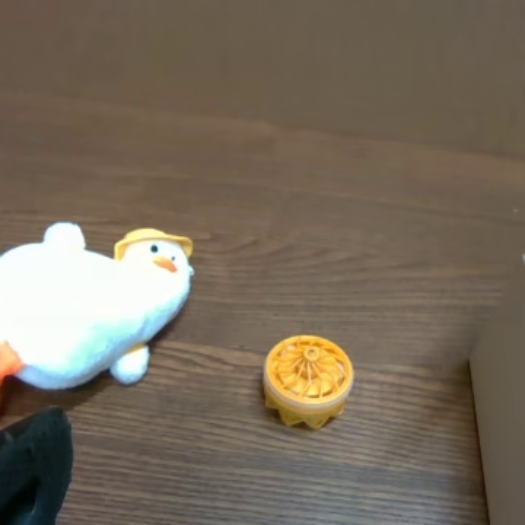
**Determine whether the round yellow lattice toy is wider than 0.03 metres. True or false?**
true

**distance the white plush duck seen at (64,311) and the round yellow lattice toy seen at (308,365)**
about 0.132 metres

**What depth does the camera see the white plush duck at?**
about 0.236 metres

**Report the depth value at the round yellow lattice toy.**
about 0.274 metres

